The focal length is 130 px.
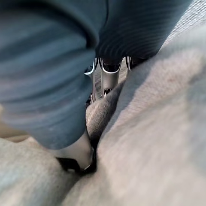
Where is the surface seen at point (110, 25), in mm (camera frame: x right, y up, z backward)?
(3, 37, -63)

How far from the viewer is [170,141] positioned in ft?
0.165

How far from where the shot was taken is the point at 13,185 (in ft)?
0.187

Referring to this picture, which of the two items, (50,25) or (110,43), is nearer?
(50,25)

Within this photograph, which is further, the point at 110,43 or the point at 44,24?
the point at 110,43

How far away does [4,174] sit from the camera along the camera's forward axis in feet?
0.187

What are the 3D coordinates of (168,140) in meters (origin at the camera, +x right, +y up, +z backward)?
(0.026, -0.015, -0.051)

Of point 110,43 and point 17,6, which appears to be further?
point 110,43

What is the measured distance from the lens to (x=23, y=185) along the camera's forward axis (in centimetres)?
5.8

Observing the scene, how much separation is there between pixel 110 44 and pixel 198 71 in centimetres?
5.2

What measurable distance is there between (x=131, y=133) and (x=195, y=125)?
0.026 metres

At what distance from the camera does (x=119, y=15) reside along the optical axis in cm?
5.9

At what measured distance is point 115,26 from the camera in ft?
0.213

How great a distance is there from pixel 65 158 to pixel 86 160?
1.3 centimetres

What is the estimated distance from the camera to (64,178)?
69 mm

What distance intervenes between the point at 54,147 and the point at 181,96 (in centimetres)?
6.7

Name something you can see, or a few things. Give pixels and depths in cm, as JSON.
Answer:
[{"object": "cushion", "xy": [170, 128], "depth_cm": 5.4}]

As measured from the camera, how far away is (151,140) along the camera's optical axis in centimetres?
5.5
